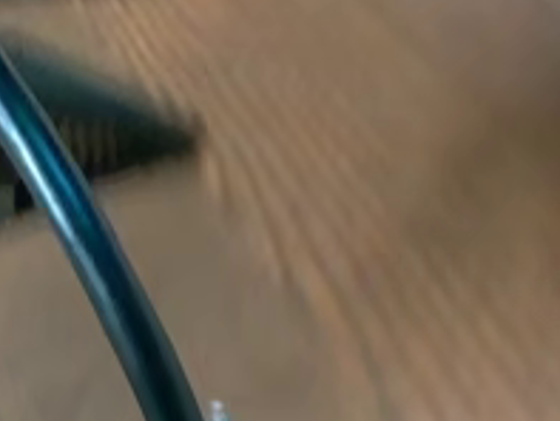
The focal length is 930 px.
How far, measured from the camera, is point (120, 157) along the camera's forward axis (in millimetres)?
258

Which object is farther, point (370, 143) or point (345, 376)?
point (370, 143)

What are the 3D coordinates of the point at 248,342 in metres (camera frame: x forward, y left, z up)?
(0.488, 0.018, -0.070)

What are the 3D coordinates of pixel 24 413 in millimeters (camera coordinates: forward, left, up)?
(519, 148, -117)

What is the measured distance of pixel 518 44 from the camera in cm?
52.3

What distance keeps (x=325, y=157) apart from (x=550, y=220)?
0.131 m

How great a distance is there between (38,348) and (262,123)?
19.1 cm

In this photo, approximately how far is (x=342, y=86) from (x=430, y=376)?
19.1 cm

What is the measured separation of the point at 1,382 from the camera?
53.6 cm

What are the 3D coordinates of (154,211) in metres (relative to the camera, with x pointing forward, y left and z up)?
(0.560, 0.077, -0.001)

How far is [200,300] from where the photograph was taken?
514mm

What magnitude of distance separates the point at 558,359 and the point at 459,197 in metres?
0.101

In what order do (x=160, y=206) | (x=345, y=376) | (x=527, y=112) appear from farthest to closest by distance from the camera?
(x=160, y=206) → (x=527, y=112) → (x=345, y=376)

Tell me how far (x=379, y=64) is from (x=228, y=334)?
0.605 ft

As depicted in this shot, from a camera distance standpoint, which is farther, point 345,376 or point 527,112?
point 527,112

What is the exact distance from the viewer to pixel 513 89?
509 millimetres

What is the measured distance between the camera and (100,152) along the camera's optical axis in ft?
0.823

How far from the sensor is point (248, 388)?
1.560ft

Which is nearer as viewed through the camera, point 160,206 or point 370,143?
point 370,143

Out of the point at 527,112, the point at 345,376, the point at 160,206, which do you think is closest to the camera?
the point at 345,376

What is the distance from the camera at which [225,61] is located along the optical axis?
603mm

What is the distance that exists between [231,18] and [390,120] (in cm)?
15.4

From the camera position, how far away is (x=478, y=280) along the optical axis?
1.509ft
